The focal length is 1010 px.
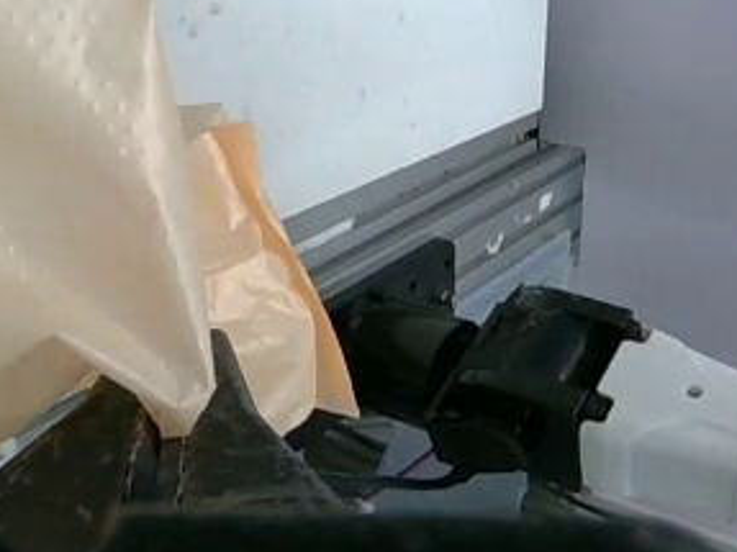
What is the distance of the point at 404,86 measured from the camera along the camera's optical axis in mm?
561

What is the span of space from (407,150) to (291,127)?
110 mm

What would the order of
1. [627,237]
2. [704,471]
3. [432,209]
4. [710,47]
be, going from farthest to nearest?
[627,237] → [710,47] → [432,209] → [704,471]

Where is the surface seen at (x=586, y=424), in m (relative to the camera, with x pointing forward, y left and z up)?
(0.454, -0.092, -0.064)

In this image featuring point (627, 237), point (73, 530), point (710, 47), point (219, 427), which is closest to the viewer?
point (73, 530)

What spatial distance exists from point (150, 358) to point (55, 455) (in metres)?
0.031

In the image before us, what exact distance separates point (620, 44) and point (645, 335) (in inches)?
11.88

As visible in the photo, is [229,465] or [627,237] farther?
[627,237]

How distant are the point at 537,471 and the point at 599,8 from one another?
1.200 feet

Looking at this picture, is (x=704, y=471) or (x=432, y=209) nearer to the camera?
(x=704, y=471)

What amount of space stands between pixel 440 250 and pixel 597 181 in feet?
0.639

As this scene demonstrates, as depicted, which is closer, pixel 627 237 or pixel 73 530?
pixel 73 530

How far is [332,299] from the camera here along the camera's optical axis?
537 mm

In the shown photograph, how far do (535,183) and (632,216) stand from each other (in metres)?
0.083

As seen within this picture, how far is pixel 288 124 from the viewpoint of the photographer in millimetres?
483

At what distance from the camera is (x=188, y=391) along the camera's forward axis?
113 mm

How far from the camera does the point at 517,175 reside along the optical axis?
2.345 ft

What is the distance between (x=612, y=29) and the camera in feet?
2.347

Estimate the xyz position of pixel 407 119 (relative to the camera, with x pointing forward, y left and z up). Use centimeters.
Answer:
(57.1, -2.1, 8.8)

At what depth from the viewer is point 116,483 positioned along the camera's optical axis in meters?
0.087

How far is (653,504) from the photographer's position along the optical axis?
466 millimetres

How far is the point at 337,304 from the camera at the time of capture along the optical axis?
0.540m

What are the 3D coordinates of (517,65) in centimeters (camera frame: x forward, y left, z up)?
(67.2, -9.5, 13.7)
